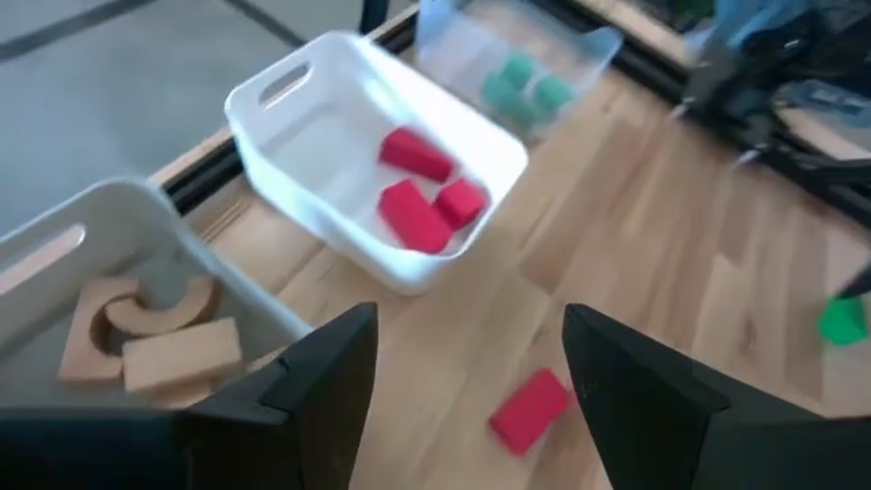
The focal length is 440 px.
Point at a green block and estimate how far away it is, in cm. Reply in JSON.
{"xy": [841, 320], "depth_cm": 44.3}
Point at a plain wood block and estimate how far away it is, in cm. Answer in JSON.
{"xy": [183, 355], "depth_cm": 26.3}
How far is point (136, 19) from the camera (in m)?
1.612
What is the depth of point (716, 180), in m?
0.540
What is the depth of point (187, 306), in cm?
27.7
